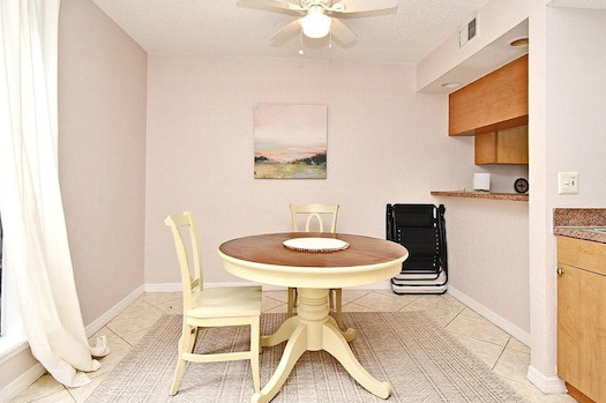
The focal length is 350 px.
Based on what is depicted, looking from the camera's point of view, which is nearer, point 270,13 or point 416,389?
point 416,389

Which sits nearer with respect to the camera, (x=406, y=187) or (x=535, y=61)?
(x=535, y=61)

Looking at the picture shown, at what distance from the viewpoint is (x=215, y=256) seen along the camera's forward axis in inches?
148

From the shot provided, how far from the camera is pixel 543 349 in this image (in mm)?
2023

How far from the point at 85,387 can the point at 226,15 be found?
271 centimetres

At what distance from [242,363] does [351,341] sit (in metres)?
0.79

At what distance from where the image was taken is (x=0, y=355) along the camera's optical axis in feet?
5.81

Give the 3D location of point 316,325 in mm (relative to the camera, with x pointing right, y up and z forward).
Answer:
(81, -727, 2103)

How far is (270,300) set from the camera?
3.51 m

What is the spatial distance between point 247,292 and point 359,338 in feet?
3.25

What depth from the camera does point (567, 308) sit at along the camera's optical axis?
1897 millimetres

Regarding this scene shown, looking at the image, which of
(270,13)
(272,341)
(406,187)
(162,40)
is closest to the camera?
(272,341)

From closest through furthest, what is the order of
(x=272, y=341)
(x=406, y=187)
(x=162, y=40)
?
(x=272, y=341) → (x=162, y=40) → (x=406, y=187)

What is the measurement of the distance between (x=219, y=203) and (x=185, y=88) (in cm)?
127

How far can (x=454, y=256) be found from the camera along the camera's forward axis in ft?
12.2

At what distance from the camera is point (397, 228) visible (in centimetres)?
383

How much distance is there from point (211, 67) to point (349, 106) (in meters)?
1.52

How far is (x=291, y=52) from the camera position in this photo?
359 cm

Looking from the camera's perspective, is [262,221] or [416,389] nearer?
[416,389]

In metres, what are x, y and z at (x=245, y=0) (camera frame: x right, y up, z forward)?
(-0.34, 1.19, 2.05)

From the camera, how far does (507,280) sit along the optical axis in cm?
286

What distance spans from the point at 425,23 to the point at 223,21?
5.51 feet

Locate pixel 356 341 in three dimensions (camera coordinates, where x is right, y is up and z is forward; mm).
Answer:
(381, -1001, 2564)
